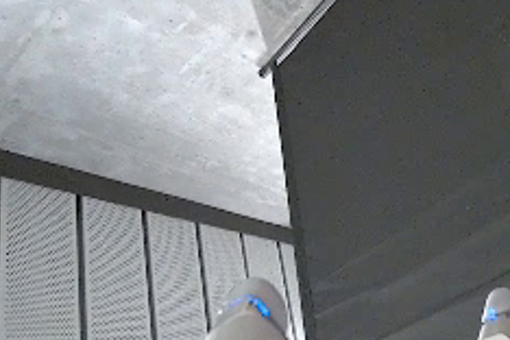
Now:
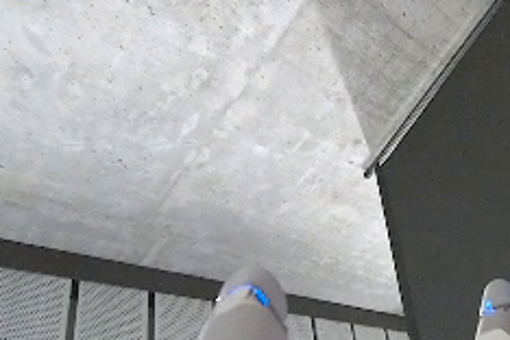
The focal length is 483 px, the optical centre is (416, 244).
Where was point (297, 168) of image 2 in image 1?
[180, 54]
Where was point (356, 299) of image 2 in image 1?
[247, 208]
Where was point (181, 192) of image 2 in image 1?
[33, 62]
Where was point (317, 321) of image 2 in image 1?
[202, 228]
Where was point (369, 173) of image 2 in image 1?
[264, 72]
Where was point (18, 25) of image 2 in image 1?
out of view
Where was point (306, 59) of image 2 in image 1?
out of view
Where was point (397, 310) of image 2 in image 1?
[286, 223]
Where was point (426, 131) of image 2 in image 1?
[328, 34]
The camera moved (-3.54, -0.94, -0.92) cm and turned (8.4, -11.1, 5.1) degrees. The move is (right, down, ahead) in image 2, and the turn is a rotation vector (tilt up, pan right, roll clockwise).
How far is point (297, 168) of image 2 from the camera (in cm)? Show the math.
In image 1: (180, 54)
Lens distortion: small, but non-square pixels can throw off triangulation
Estimated depth ~ 133.7 cm
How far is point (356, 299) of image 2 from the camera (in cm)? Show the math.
In image 1: (247, 208)
Lens distortion: small
Without the rotation = (247, 208) rotated by (-8.4, 11.1, -5.1) degrees = (347, 290)
Parallax in x = 347 - 356 = -9 px, too small to triangulate
Estimated depth ~ 195.0 cm
